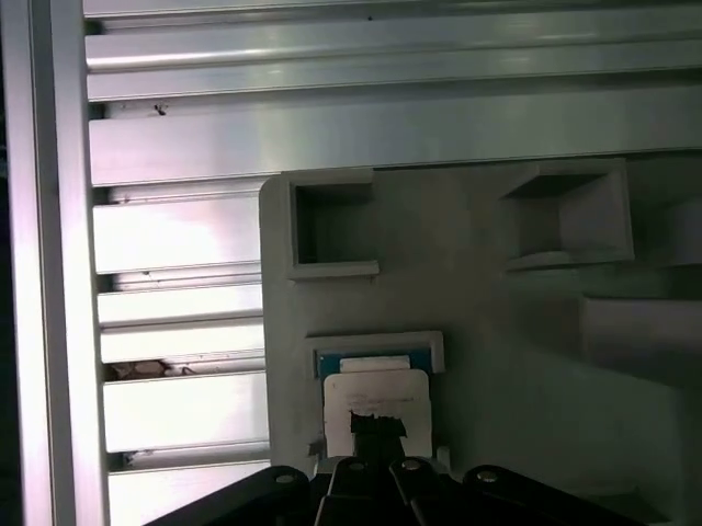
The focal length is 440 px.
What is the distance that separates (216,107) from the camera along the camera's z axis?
0.201m

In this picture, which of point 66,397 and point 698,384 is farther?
point 66,397

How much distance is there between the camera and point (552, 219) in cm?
19.5

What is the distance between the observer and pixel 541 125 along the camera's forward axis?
0.666ft

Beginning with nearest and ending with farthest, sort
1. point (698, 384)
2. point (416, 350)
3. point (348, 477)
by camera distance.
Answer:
point (348, 477) < point (698, 384) < point (416, 350)

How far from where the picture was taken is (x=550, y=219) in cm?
19.5

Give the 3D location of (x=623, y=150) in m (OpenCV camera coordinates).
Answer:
(0.130, -0.056, 0.204)

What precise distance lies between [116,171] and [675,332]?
0.230 meters

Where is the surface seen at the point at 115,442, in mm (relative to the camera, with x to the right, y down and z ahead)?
(-104, 77, 192)

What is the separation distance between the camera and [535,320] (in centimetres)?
19.3

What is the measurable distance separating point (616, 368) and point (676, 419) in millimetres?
52

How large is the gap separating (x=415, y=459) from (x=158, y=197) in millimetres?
157

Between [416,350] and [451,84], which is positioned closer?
[416,350]

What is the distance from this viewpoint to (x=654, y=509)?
0.632 ft

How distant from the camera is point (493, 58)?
20.5 cm

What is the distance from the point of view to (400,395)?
176mm

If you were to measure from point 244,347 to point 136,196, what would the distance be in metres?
0.085

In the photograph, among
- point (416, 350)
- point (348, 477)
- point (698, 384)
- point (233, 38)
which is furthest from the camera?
point (233, 38)

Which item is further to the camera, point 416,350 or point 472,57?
point 472,57

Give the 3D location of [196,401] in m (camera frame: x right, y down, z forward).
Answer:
(-0.068, 0.059, 0.193)

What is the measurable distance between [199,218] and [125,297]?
49 mm

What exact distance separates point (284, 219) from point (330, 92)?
82 millimetres

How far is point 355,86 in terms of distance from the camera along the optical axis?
20.3 centimetres
